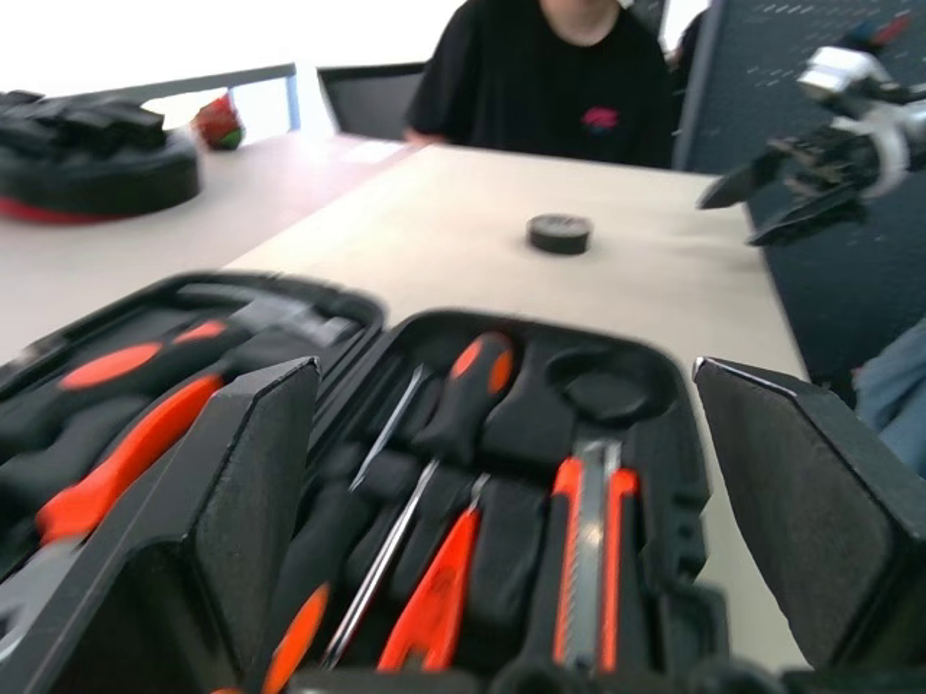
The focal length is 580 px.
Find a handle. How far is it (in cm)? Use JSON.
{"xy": [481, 375], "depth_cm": 26.2}
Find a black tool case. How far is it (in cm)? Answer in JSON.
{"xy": [200, 542], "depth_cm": 5.9}
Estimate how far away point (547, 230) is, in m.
0.465
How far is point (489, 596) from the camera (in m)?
0.173
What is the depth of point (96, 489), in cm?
19.1
